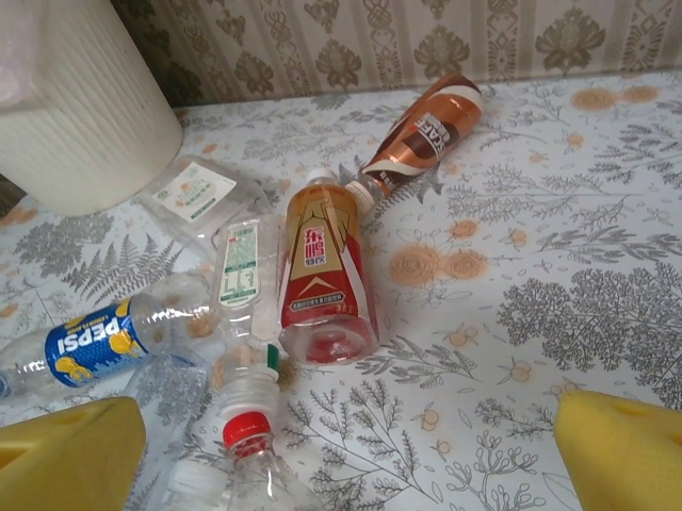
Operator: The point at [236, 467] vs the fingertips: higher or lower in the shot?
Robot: The point at [236, 467] is lower in the shot.
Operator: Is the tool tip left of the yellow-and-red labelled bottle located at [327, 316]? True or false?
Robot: False.
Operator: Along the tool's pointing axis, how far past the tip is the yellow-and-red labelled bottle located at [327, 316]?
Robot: 0.159 meters from the fingertips.
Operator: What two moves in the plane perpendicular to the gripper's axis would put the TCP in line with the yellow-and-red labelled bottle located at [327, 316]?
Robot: It's 0.011 meters left and 0.079 meters down.
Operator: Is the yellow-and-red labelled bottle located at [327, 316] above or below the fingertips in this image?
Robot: In the image, the yellow-and-red labelled bottle located at [327, 316] is above the fingertips.
